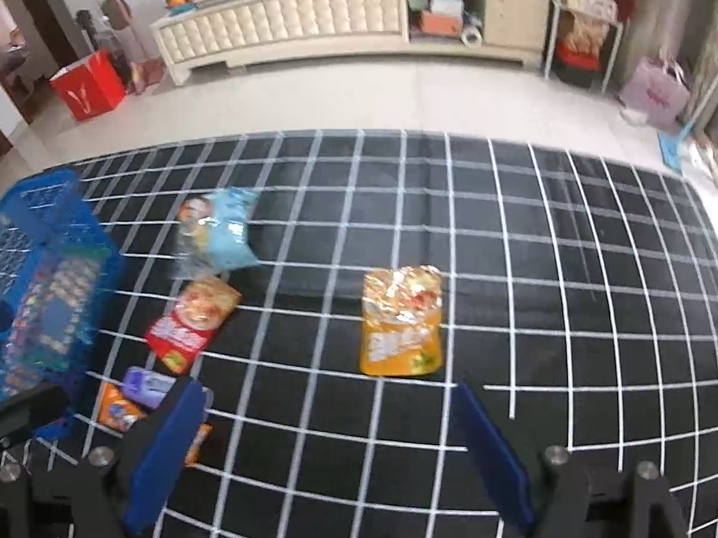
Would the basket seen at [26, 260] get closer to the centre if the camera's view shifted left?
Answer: yes
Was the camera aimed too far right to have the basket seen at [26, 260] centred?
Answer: yes
